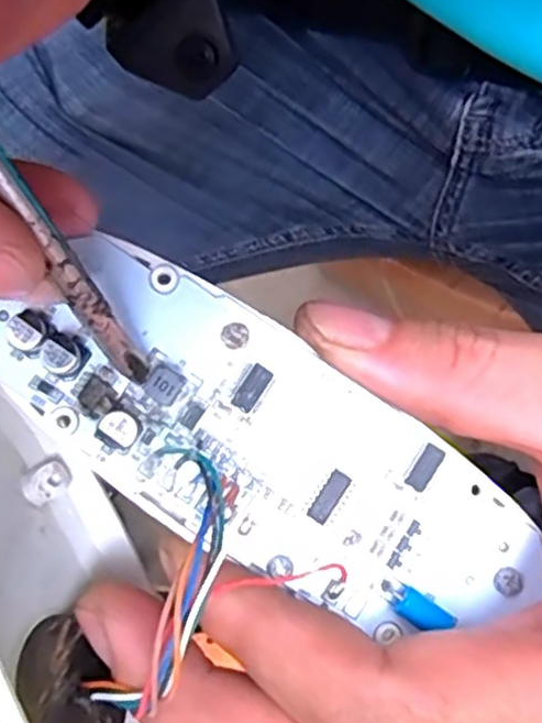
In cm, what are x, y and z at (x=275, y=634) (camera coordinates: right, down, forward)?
(0.1, 4.4, 12.3)

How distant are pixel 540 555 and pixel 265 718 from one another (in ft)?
0.191

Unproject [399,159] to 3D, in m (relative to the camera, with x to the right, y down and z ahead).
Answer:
(0.064, -0.100, 0.377)

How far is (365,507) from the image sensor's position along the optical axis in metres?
0.138

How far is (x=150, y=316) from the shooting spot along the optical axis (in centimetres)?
13.8

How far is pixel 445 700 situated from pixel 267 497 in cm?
4.4

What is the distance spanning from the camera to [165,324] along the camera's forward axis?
13.8 centimetres

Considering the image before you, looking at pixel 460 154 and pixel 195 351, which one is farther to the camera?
pixel 460 154

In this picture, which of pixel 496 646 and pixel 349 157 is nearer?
pixel 496 646

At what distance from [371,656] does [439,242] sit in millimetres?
312

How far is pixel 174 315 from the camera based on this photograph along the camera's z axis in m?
0.138

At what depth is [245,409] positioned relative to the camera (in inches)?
5.39

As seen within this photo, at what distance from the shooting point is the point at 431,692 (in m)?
0.115

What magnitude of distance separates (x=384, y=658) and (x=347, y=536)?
2.4cm

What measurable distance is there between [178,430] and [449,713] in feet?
0.208

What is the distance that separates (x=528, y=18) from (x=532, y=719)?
9.89 inches

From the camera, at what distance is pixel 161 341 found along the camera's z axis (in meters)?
0.138

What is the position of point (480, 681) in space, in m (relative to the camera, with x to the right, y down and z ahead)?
(0.032, 0.049, 0.115)

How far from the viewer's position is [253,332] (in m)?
0.139

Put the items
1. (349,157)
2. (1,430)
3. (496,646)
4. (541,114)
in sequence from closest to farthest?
(496,646) < (1,430) < (541,114) < (349,157)

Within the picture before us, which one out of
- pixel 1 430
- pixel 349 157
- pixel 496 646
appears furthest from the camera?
pixel 349 157

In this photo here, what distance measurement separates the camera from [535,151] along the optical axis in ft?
1.060

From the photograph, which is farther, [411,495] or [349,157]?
[349,157]
